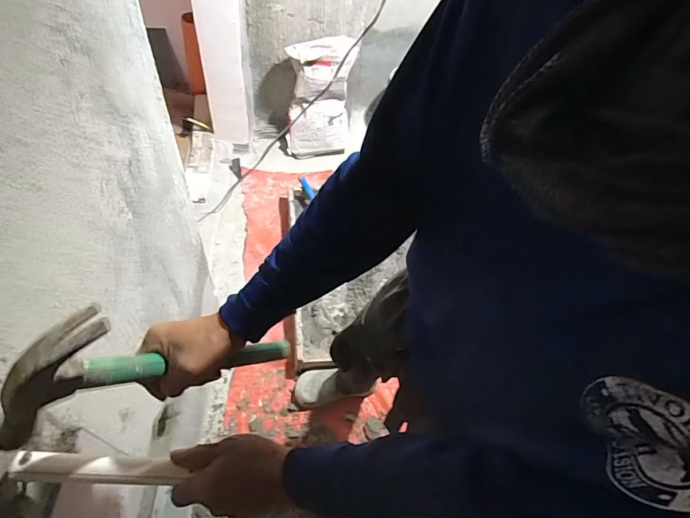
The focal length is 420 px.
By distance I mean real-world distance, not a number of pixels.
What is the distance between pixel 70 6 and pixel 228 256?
48.45 inches

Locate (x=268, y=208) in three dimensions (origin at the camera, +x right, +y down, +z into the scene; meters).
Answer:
(-0.337, -0.220, 1.786)

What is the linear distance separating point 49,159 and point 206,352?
0.867ft

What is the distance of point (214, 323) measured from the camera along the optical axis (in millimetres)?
430

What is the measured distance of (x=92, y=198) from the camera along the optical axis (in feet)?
1.69

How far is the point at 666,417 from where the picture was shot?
215 mm

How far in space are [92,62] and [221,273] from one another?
113.9 cm

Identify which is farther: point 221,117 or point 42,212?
point 221,117

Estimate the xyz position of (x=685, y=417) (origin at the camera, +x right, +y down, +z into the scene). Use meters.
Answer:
(0.158, 0.073, 0.206)

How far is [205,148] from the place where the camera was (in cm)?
183.0

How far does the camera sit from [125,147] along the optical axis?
60.1 cm

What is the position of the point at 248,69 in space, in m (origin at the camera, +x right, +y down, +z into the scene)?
(-0.441, -0.851, 1.823)

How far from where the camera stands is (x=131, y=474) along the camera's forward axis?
1.339 feet

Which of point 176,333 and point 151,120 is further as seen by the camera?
point 151,120

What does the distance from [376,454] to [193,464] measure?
18.8 centimetres

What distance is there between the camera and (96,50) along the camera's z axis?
1.613ft

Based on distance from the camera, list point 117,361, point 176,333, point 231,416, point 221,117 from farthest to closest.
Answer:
point 221,117, point 231,416, point 176,333, point 117,361

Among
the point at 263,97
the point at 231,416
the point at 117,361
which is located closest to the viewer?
the point at 117,361

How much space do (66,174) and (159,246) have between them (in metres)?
0.32

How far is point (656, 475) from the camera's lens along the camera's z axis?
0.24 m

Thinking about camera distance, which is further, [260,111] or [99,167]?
[260,111]

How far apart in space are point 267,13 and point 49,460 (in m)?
1.75

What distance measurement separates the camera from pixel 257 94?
1974 millimetres
